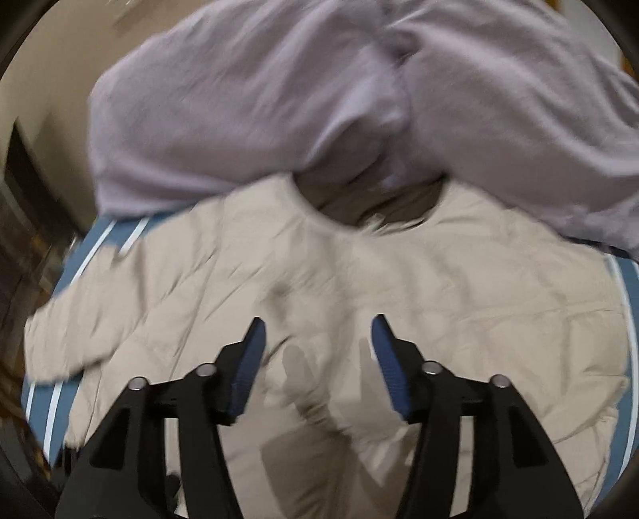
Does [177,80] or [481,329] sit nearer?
[481,329]

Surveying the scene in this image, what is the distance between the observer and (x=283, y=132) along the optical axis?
10.05 inches

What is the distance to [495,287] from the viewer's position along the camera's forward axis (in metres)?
0.182

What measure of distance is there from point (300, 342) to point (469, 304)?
14.5 cm

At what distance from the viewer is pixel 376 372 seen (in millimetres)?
160

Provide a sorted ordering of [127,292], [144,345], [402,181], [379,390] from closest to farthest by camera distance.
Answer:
[379,390], [144,345], [127,292], [402,181]

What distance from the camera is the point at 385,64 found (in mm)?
212

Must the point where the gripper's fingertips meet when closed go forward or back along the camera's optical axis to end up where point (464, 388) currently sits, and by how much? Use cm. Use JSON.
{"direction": "back", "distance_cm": 6.6}

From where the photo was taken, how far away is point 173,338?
0.194 metres

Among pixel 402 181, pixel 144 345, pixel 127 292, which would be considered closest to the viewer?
pixel 144 345

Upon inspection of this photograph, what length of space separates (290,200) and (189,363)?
0.204 meters

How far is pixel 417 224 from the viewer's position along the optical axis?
24.8cm

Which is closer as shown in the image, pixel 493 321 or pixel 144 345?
pixel 493 321

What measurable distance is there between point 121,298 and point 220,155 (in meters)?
0.215

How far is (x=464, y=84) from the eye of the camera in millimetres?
160

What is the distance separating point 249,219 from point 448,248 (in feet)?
0.722

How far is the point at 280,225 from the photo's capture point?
0.257 meters

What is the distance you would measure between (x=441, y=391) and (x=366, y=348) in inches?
4.58

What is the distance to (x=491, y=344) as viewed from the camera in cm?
14.8

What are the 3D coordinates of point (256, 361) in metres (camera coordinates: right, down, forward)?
(-0.028, 0.045, 0.100)

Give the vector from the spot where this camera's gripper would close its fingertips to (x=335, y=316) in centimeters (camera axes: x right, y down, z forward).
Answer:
(1.3, 0.9, 6.6)

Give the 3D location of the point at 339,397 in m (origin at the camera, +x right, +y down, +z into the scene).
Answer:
(0.015, 0.094, 0.149)

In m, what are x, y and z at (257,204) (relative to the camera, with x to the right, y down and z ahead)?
(-0.074, -0.068, 0.284)

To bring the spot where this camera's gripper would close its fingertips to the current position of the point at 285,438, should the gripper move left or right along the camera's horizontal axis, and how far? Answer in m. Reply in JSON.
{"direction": "left", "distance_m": 0.022}

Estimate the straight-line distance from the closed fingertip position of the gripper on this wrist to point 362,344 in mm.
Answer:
64

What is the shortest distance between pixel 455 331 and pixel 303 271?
0.143m
